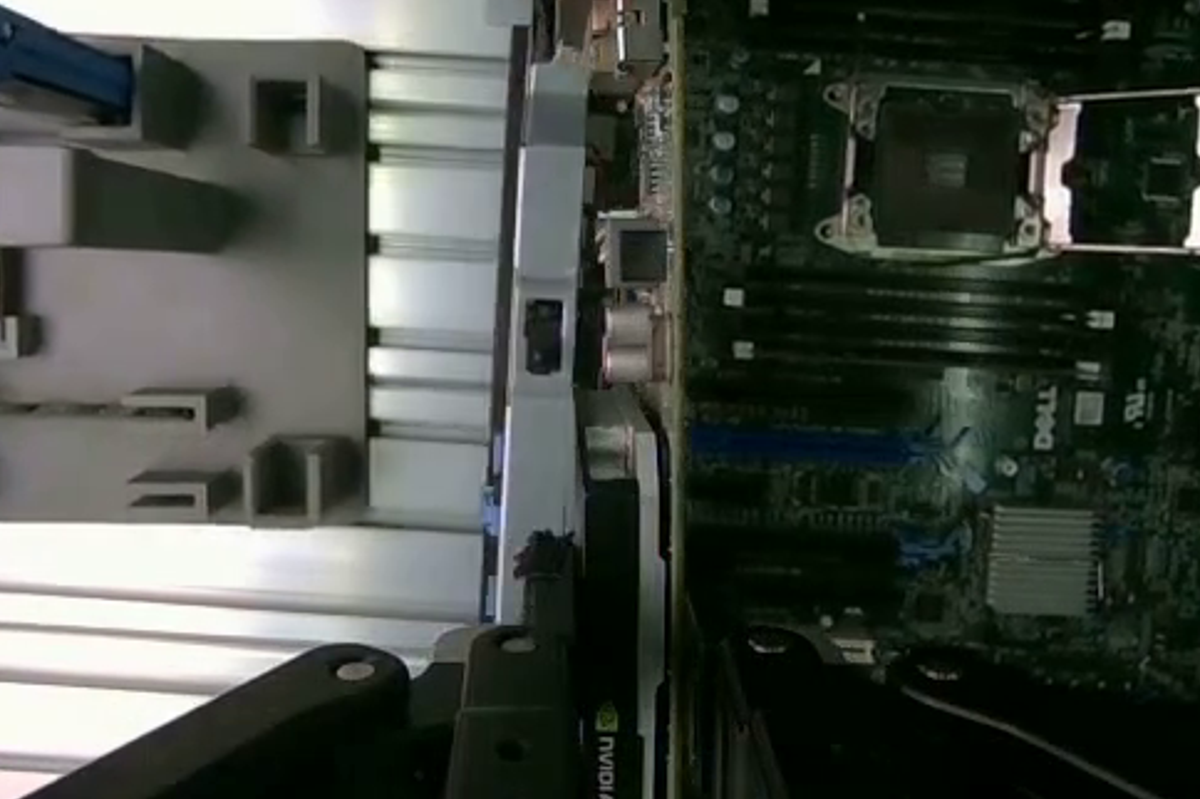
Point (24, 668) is 0 centimeters above the table.
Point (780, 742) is 33 centimeters above the table.
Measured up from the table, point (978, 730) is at 33 centimeters.
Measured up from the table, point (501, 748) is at 33 centimeters.
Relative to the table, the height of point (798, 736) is 33 centimeters.
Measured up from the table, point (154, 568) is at 0 centimeters.
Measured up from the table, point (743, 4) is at 2 centimeters.
